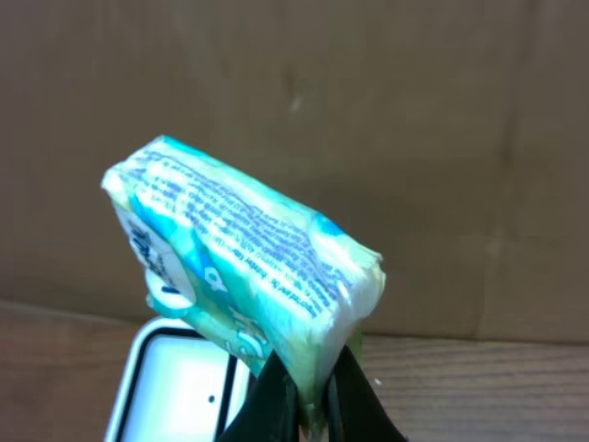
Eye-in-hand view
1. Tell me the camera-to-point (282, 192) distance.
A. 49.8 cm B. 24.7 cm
B
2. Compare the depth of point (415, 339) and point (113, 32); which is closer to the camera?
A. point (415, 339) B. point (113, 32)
B
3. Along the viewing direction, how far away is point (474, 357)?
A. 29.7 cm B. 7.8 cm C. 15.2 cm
A
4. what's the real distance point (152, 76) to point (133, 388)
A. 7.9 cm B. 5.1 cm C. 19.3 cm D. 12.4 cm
C
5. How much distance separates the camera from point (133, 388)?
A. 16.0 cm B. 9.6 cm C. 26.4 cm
C
